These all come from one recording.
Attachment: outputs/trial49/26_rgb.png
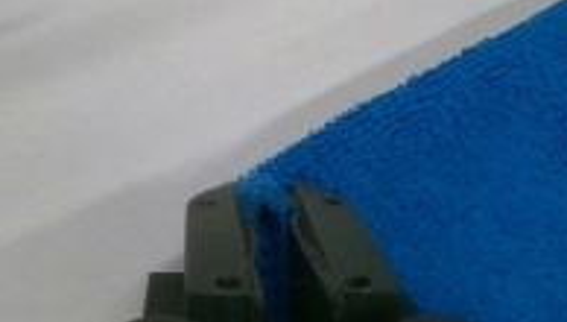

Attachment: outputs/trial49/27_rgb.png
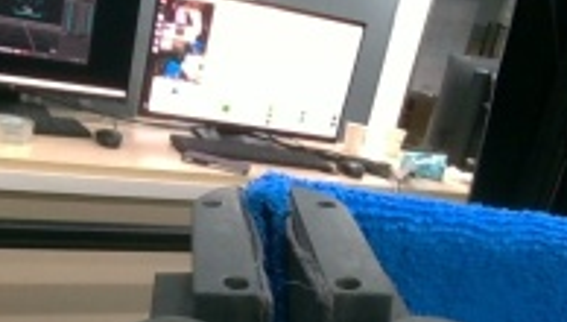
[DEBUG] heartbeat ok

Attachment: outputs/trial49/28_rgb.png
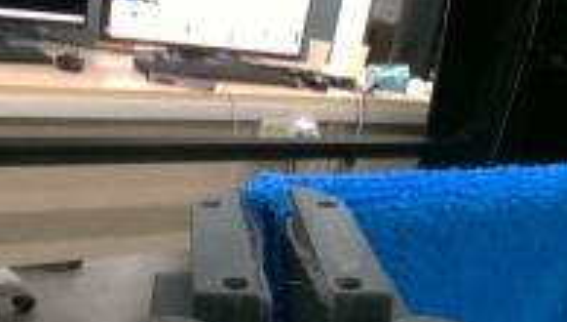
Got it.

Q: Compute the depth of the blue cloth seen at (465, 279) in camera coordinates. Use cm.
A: 15.5
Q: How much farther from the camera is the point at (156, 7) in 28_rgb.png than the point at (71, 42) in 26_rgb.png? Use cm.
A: 159.2
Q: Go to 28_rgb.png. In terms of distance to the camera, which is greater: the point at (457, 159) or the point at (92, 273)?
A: point at (92, 273)
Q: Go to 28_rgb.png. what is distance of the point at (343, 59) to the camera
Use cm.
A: 225.8
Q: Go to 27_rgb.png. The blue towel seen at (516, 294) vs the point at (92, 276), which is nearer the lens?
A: blue towel seen at (516, 294)
